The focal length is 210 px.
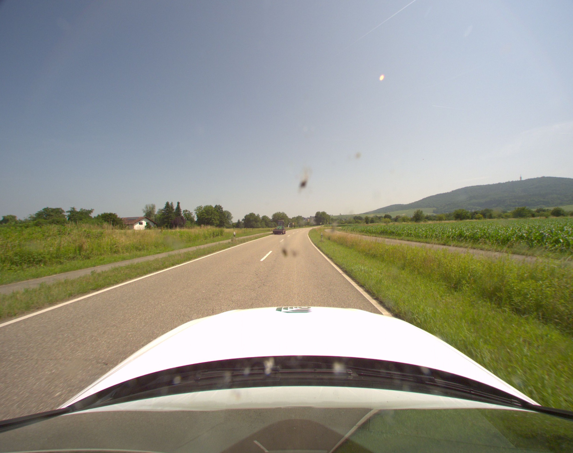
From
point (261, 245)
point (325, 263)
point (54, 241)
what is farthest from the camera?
point (261, 245)

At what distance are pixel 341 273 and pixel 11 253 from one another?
12.7m

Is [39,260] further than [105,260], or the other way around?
[105,260]

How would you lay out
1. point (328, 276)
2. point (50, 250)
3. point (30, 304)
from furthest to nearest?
point (50, 250) → point (328, 276) → point (30, 304)

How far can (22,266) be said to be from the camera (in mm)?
8517

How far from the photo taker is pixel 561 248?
29.9ft

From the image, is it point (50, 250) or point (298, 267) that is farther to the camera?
point (50, 250)

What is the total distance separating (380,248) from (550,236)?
8.06 metres

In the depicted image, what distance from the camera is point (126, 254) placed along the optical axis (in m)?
13.0

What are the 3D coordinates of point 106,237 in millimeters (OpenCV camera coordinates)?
(-11091, 736, 12896)

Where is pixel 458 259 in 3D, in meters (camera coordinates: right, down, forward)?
(3.96, 0.79, 5.04)

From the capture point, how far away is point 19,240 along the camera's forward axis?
9.20m

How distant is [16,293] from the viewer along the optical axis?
4970 mm

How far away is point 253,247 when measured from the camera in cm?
1604

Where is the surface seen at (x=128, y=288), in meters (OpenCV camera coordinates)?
(-4.08, 1.57, 5.38)

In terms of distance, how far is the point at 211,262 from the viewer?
9.25m

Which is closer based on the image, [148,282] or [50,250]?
[148,282]

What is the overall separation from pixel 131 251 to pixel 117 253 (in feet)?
3.92

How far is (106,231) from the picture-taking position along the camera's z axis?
43.5 feet

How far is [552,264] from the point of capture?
3.65 meters

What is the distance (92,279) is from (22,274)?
430 centimetres

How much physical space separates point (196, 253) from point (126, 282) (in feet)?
18.6

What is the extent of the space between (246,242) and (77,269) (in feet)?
39.7
